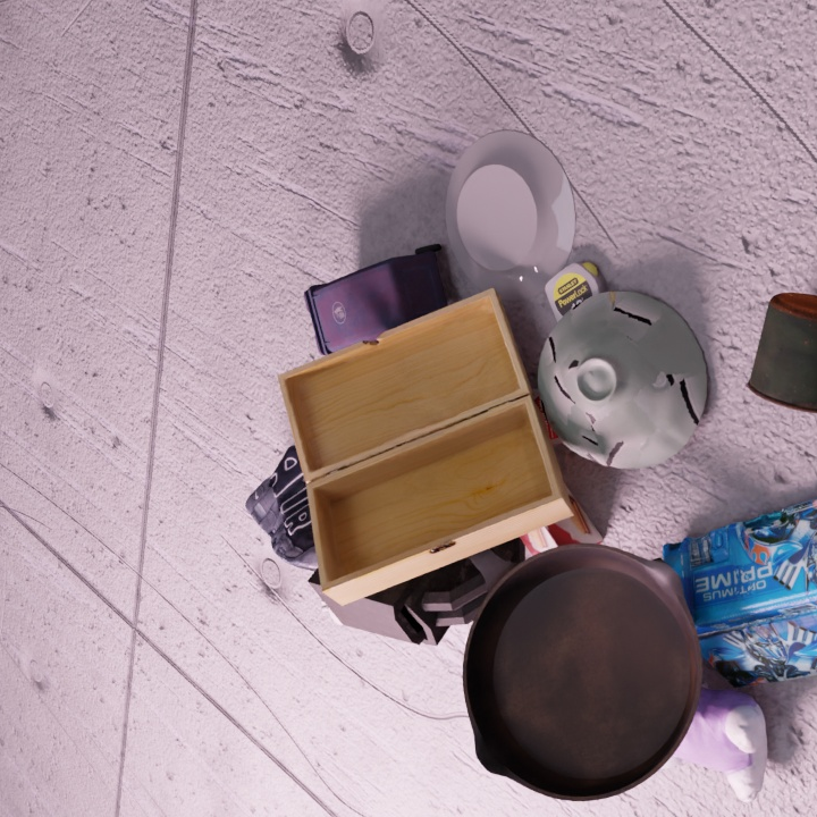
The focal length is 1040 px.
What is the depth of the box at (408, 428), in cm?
103.6
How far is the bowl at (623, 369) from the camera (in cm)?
97.3
